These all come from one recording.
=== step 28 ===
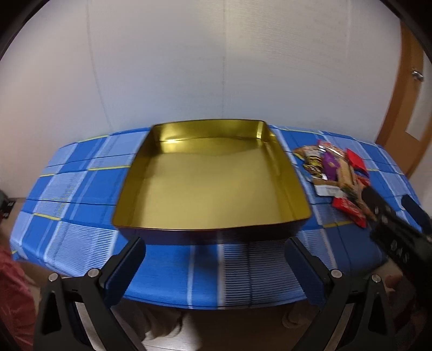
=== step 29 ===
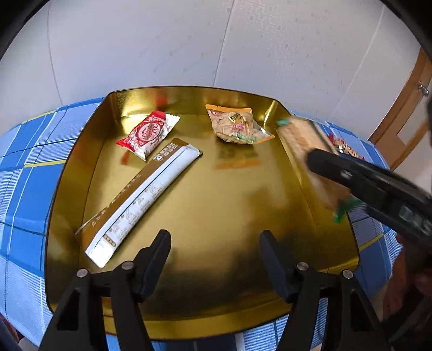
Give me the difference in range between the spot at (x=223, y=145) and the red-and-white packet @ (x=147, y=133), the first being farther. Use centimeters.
I'd say 3.3 cm.

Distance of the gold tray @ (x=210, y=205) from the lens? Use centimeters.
I'd say 17.3 cm.

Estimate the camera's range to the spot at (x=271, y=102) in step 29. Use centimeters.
About 24.6 cm from the camera.

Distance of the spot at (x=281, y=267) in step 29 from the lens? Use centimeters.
7.5 cm, roughly.

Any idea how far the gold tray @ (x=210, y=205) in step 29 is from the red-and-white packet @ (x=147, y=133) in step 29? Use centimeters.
Looks like 12.2 cm.

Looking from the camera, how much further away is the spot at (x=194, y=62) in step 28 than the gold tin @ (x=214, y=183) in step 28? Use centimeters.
Around 4.9 cm, I think.

